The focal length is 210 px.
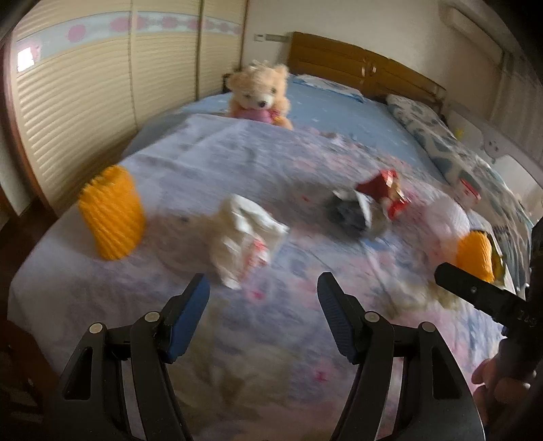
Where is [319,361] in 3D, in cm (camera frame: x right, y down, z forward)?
(4.4, 10.3, 12.7)

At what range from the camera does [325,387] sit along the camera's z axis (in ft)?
0.367

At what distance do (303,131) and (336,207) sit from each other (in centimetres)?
45.5

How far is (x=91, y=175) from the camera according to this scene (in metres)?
0.922

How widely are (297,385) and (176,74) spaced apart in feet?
6.050

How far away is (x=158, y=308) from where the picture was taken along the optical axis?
0.465ft

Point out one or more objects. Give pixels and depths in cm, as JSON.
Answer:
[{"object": "flowered bedspread", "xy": [272, 339], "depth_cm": 13.8}, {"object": "torn silver packet", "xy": [353, 213], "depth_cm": 21.4}, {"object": "wooden headboard", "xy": [367, 67], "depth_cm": 149.4}, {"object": "teddy bear", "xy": [261, 94], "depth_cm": 40.5}, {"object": "crumpled white wrapper", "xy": [244, 233], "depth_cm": 15.4}, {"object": "red snack box", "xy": [384, 189], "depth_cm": 21.7}]

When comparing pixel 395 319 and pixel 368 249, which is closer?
pixel 395 319

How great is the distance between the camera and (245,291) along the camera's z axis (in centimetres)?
16.4

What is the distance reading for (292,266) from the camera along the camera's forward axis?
0.615 ft

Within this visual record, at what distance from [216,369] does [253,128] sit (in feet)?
1.344

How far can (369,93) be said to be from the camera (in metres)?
1.666

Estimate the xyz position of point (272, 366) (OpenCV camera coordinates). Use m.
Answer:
(0.008, 0.101, 0.123)

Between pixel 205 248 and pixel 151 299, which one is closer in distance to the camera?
pixel 151 299

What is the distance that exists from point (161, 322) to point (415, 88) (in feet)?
8.459

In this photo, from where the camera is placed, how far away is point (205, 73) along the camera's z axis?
1556 millimetres

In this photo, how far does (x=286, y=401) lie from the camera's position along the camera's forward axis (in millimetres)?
104

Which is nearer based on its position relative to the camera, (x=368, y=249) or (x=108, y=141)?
(x=368, y=249)
